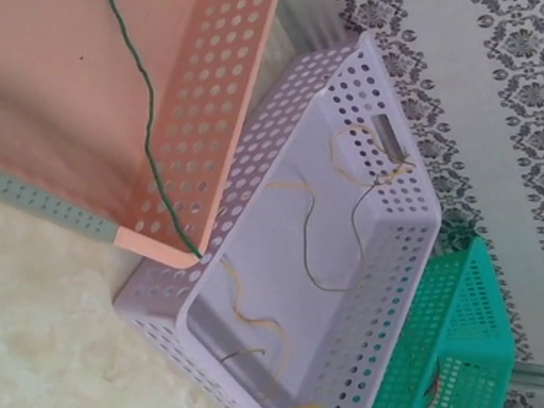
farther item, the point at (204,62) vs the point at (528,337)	the point at (528,337)
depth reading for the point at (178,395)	45.2 cm
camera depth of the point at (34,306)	36.5 cm
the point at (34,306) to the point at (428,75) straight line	42.7 cm
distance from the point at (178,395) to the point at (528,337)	65.0 cm
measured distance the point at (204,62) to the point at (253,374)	27.5 cm
